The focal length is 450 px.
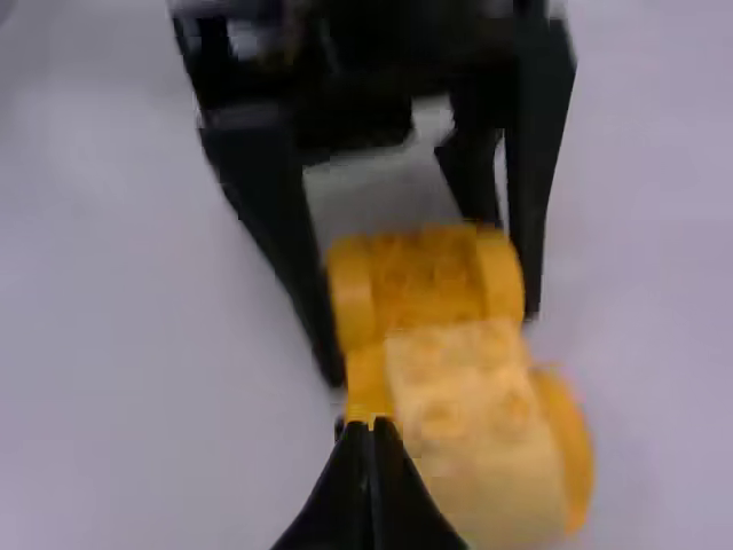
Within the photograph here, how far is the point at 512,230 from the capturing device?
12.8 centimetres

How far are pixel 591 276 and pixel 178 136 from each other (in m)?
0.202

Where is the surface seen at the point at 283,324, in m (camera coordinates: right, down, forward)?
(-0.030, 0.016, 0.160)

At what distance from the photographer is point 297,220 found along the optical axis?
11.1 cm

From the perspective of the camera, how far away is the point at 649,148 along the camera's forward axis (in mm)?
209

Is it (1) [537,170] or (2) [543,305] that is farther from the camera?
(2) [543,305]

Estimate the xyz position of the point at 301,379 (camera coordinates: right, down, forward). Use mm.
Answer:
(-22, 33, 147)

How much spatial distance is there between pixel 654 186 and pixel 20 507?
0.843ft

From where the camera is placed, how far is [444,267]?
0.421 ft

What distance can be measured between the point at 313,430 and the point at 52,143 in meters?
0.206

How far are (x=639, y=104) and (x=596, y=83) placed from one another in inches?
1.05

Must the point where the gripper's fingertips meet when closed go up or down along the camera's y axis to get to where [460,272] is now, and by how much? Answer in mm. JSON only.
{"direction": "up", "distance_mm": 37}

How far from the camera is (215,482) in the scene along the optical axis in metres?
0.129

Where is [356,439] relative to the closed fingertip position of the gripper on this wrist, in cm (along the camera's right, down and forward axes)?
(-0.3, -0.6, -1.3)

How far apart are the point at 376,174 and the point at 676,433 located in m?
0.147

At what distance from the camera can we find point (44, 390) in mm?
148

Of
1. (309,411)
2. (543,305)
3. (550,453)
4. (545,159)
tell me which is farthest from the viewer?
(543,305)

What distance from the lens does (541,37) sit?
0.105 m

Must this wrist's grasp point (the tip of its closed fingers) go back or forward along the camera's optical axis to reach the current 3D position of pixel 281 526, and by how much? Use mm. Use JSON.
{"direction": "forward", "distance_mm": 27}

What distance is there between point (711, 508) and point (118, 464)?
16.9cm

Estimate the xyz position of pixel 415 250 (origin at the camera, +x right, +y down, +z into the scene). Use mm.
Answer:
(14, -9, 132)

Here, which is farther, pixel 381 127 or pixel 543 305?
pixel 543 305

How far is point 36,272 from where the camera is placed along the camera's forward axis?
7.00 inches

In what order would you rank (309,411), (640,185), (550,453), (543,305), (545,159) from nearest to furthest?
(550,453) → (545,159) → (309,411) → (543,305) → (640,185)

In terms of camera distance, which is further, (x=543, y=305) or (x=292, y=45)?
(x=543, y=305)

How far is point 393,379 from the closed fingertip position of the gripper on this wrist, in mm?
16

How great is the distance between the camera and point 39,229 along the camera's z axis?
0.191m
